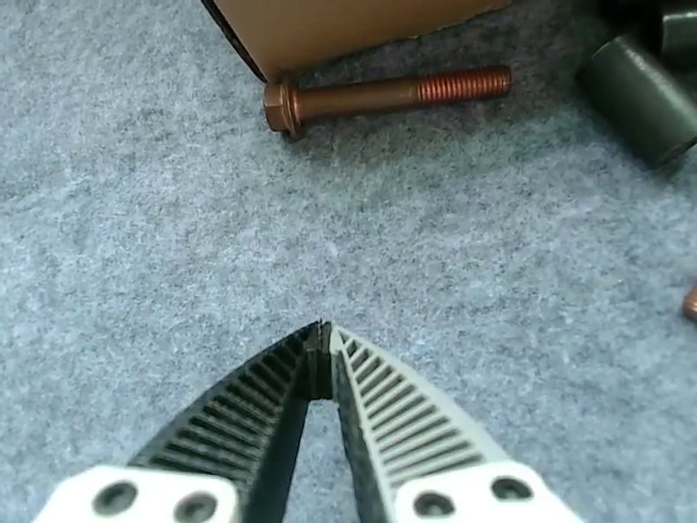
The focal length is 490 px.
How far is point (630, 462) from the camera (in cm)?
11.9
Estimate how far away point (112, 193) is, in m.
0.158
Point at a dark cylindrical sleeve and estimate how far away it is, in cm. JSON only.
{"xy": [644, 92], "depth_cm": 11.9}
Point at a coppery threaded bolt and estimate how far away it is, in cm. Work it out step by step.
Position in the image: (382, 96)
Edge pixels: (265, 110), (506, 93)
Span in the image = sqrt((506 - 265)^2 + (110 - 93)^2) = 242 px
True span: about 6.8 cm
Distance from the camera = focal length * true span / span in the image = 490 * 6.8 / 242 = 13.8 cm
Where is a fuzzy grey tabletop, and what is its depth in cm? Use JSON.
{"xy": [130, 219], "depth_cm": 15.5}
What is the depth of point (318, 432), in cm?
13.3
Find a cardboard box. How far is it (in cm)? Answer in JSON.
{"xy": [349, 21], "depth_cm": 13.5}
